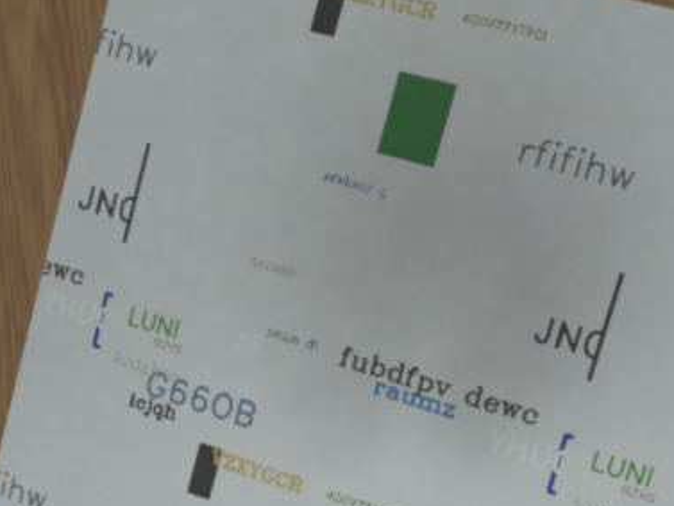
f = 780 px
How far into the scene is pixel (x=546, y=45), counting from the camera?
Looks like 193mm.
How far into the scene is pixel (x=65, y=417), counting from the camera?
Looks like 214mm.
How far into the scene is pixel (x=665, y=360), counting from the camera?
Looks like 187mm.
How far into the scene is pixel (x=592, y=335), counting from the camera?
Looks like 190mm.
